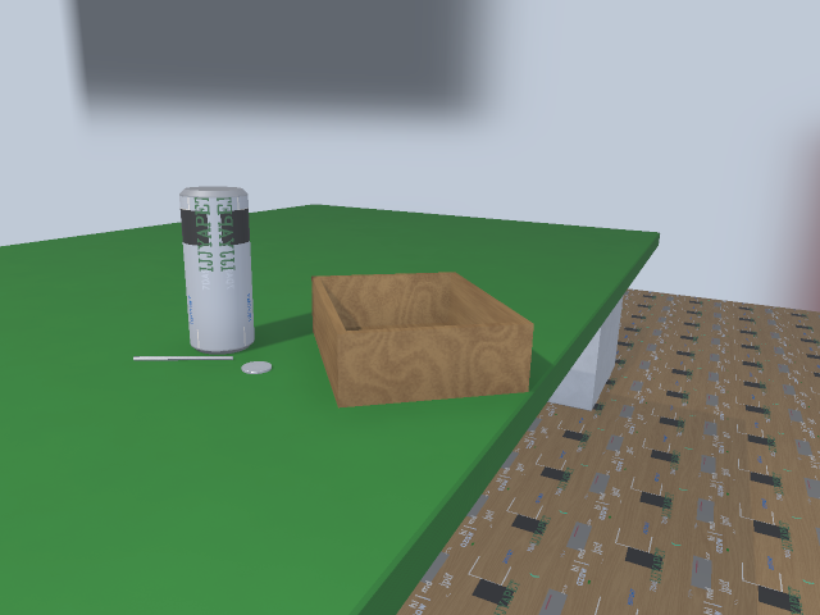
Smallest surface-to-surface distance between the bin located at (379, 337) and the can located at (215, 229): 5.3 cm
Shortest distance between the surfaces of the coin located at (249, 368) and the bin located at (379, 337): 4.1 cm
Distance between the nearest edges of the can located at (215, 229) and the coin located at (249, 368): 2.9 cm
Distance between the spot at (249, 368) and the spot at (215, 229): 11.1 cm
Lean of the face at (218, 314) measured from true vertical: 0 deg
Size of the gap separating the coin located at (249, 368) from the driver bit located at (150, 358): 1.8 cm
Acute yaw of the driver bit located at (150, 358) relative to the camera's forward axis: 85 deg
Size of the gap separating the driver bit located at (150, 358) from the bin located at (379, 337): 7.1 cm
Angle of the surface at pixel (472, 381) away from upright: 0 deg
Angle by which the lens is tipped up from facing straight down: 75 deg
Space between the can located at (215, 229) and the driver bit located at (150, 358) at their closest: 0.8 cm
